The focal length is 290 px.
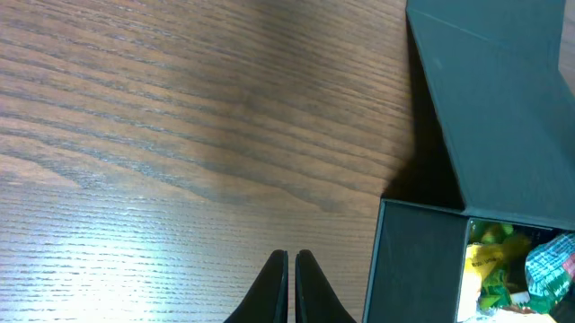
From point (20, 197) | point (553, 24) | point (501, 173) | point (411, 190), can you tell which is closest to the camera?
point (20, 197)

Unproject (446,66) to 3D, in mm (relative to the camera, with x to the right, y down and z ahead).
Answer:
(123, -75, 227)

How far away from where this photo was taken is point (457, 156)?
0.592 ft

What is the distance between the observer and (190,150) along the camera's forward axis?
0.641 ft

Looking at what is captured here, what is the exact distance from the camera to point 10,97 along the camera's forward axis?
0.164 metres

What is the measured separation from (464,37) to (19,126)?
34.4 centimetres

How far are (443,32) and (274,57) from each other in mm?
156

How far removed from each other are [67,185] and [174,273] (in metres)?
0.085

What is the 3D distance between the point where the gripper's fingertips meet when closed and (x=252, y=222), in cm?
11.7

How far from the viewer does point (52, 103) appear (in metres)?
0.171

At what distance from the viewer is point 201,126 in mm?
198

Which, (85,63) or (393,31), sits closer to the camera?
(85,63)

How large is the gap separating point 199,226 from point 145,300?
0.185 feet

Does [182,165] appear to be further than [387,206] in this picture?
No

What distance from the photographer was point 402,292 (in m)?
0.208

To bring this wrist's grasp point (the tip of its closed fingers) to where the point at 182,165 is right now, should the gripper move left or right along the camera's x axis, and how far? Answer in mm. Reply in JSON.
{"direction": "left", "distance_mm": 70}

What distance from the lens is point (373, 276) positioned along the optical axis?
24.2cm

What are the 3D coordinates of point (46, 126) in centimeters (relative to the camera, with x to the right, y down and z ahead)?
(-14.3, -2.1, 17.0)

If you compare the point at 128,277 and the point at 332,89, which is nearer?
the point at 128,277

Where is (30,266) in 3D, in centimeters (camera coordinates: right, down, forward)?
(-15.1, 6.1, 16.8)

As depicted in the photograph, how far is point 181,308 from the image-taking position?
0.194m

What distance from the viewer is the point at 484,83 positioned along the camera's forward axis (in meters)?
0.237

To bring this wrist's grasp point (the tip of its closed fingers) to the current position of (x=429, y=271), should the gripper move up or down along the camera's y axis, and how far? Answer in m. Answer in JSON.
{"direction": "down", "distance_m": 0.038}

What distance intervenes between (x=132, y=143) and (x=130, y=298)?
9.9 cm

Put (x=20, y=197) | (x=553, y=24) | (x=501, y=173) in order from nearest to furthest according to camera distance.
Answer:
(x=20, y=197) → (x=501, y=173) → (x=553, y=24)

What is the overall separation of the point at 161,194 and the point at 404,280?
17.9 centimetres

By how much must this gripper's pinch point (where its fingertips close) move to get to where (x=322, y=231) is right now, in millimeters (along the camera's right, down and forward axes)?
(26, 21, 131)
